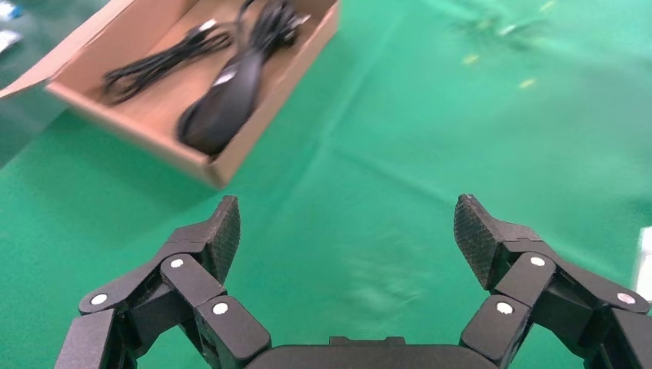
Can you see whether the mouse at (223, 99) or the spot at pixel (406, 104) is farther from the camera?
The spot at pixel (406, 104)
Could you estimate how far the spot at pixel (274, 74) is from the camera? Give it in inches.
14.4in
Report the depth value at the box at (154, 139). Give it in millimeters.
275mm
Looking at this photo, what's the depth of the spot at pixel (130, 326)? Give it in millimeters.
93mm
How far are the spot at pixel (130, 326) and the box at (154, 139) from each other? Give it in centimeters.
21.7cm
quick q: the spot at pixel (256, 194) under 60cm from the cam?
Yes
